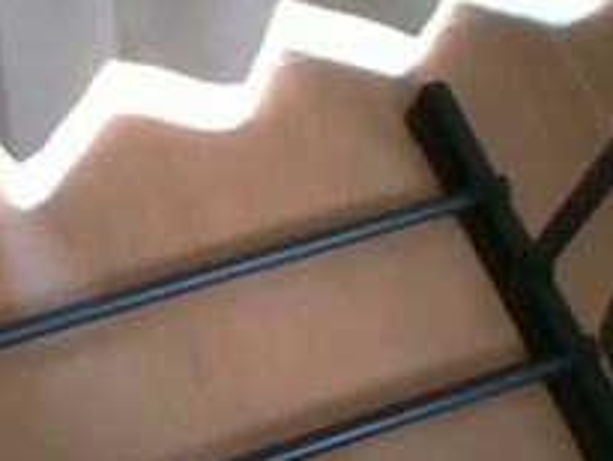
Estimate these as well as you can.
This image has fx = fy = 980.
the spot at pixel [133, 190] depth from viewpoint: 875 millimeters.
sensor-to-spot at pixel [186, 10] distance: 820 millimeters.
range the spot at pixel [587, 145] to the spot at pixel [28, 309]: 547 millimeters.
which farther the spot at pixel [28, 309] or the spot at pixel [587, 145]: The spot at pixel [587, 145].
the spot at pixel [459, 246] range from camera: 895 millimeters.
